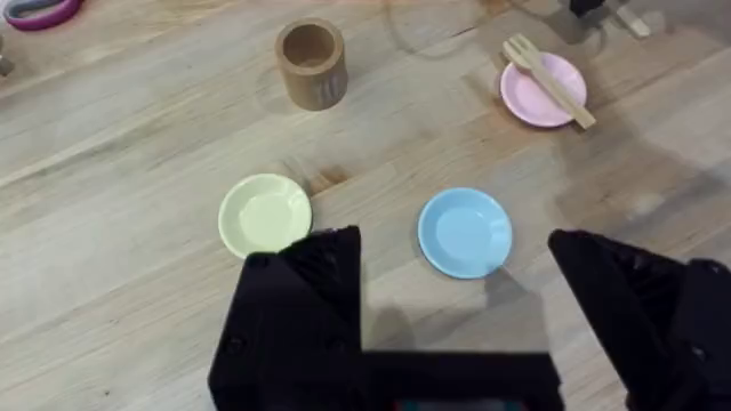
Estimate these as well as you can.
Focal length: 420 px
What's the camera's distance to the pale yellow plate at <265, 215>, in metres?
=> 0.363 m, roughly.
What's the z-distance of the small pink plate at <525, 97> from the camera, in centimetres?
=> 39.5 cm, roughly.
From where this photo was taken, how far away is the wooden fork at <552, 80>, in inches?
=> It's about 15.2 in away.
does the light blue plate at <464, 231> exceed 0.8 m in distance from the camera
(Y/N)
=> N
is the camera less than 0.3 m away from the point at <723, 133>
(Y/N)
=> N
